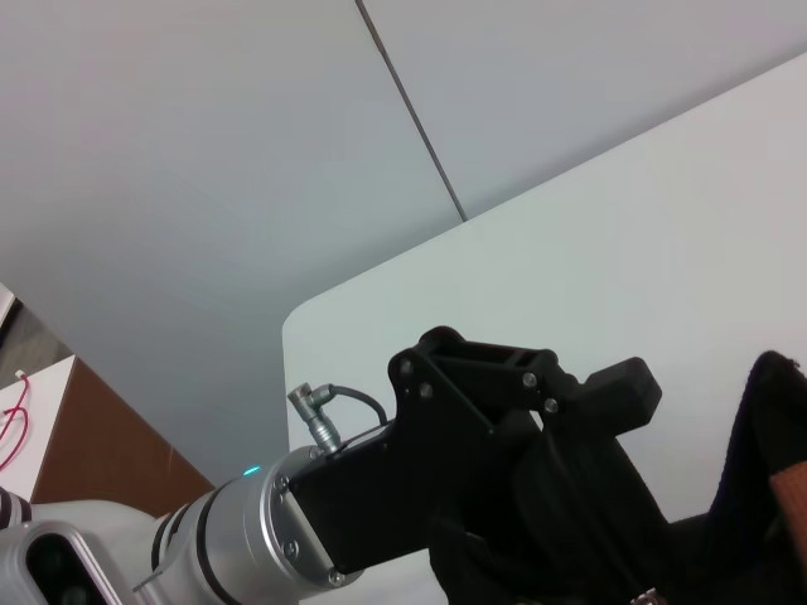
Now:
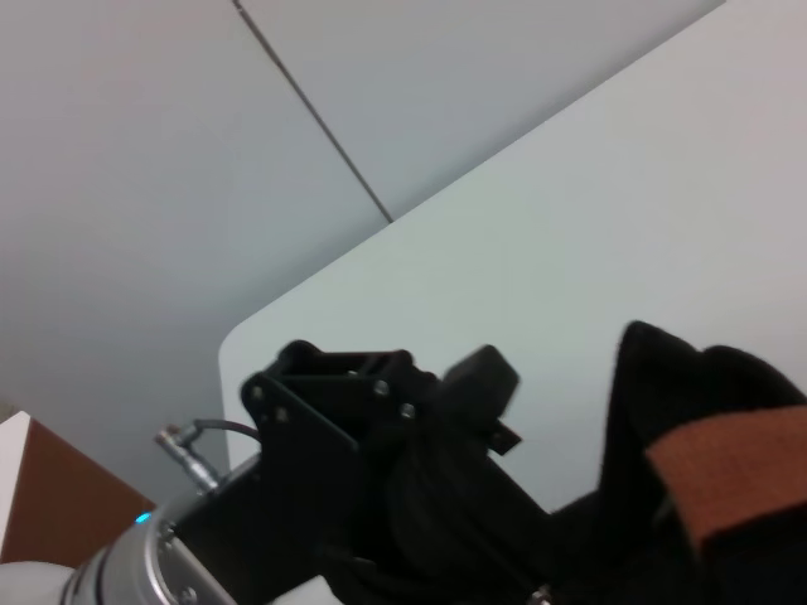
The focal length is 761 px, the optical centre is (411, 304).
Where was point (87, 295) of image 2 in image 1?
[166, 250]
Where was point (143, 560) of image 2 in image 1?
[257, 509]
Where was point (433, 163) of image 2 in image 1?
[517, 168]
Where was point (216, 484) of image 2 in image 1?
[335, 448]
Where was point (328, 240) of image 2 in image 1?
[402, 228]
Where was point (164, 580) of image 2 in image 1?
[274, 530]
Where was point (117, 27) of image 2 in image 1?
out of view
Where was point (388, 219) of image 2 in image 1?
[463, 217]
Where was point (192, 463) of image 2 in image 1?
[318, 425]
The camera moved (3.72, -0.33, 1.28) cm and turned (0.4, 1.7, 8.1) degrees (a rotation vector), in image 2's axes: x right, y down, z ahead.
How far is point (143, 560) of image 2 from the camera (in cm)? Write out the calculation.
In image 1: (257, 509)
Lens distortion: small
Corrected for the turn = (257, 509) rotated by (-0.4, -1.7, -8.1) degrees = (264, 537)
Shift in x = 264 - 143 = 121 px
Pixels from centre = 264 - 411 = -147 px
Depth = (focal length * move right - pixels from centre * move ahead) / shift = (761 * 3.72 - (-147) * 1.28) / 121 = (2830.92 - (-188.16)) / 121 = 3019.08 / 121 = 25.0 cm
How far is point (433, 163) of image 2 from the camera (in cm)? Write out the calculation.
In image 1: (517, 168)
Lens distortion: small
Corrected for the turn = (517, 168) rotated by (-0.4, -1.7, -8.1) degrees = (474, 162)
Shift in x = 474 - 433 = 41 px
Pixels from centre = 474 - 411 = 63 px
Depth = (focal length * move right - pixels from centre * move ahead) / shift = (761 * 3.72 - 63 * 1.28) / 41 = (2830.92 - 80.64) / 41 = 2750.28 / 41 = 67.1 cm
